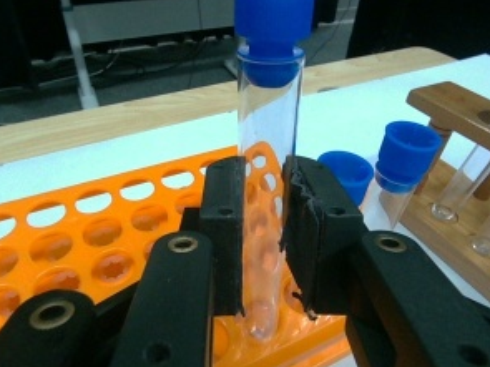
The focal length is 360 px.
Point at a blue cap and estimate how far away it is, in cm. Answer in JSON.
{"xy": [411, 145], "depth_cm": 10.9}
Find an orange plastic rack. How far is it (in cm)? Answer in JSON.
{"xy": [63, 238], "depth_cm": 16.7}
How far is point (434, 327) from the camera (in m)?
0.050
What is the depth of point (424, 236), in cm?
23.0
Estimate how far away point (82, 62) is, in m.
1.498
